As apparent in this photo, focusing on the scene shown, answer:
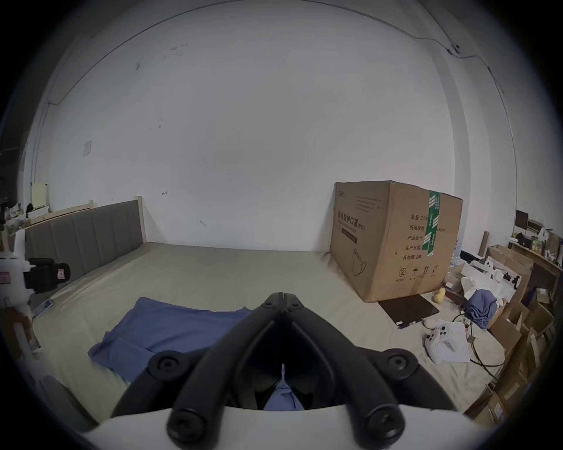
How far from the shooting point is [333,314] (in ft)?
1.764

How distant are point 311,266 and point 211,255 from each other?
2.044 feet

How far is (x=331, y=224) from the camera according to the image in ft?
3.791

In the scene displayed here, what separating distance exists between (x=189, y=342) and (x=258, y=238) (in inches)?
33.28

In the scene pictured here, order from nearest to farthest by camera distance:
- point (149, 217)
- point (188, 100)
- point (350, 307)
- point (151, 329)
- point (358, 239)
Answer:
point (151, 329)
point (350, 307)
point (358, 239)
point (188, 100)
point (149, 217)

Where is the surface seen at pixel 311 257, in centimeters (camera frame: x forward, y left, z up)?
(105.9, -19.9, -21.0)

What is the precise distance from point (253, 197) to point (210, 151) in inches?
17.78

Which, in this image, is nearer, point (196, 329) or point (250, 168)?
point (196, 329)

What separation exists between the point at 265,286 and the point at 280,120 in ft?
3.334

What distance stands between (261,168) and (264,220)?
353mm

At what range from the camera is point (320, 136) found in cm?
100.8

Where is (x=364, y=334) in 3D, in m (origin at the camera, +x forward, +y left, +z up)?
(0.427, -0.271, -0.356)

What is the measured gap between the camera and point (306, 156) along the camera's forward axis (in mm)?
1042

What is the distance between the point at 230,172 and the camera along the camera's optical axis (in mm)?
1056

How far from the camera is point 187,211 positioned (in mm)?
1104

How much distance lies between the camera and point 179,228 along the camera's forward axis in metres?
1.128

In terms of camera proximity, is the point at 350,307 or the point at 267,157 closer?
the point at 350,307

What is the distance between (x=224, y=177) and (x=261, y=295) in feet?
2.629

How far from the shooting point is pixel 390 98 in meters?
0.903

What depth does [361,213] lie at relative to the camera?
2.359ft

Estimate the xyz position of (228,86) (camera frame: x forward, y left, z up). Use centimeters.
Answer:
(89.9, 38.1, 101.1)

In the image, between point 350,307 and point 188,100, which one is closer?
point 350,307

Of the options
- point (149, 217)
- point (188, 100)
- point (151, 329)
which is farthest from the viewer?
point (149, 217)
